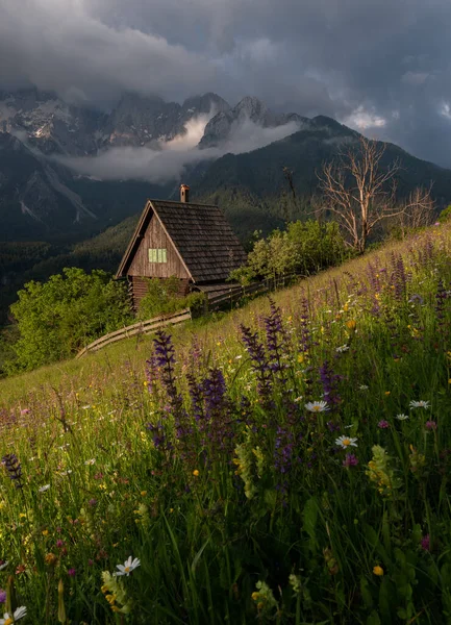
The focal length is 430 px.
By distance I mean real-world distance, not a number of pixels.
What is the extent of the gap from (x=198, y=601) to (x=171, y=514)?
72 centimetres

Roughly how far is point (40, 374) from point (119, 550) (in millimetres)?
20853

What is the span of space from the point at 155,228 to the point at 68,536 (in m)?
32.6

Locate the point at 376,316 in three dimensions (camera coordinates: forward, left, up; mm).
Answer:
(4125, -1456, -35)

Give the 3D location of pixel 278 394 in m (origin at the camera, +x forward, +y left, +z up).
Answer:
(3.13, -0.39, -0.60)

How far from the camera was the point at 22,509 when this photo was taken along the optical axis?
2738mm

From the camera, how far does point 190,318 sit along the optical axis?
22547 mm

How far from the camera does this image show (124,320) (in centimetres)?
3372

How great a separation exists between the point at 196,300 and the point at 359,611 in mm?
23137

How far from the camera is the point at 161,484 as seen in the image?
2.32 metres

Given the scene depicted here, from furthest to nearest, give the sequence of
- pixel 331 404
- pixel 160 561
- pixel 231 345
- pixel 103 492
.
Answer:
1. pixel 231 345
2. pixel 103 492
3. pixel 331 404
4. pixel 160 561

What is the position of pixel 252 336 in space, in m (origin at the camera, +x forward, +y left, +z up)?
(2.27, -0.14, -0.13)

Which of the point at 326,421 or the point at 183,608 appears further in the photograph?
the point at 326,421

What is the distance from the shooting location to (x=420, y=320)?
3.92 m

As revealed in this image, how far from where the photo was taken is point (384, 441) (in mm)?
2129

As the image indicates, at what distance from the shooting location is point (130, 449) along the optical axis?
3.09 meters

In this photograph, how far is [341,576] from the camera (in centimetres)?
147

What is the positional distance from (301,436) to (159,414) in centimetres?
171

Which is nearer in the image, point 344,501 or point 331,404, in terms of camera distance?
point 344,501

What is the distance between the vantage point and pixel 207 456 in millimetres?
2146

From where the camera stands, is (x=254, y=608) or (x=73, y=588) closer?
(x=254, y=608)

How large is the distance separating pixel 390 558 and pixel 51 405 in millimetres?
5156

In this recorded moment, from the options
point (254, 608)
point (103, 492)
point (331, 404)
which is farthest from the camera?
point (103, 492)
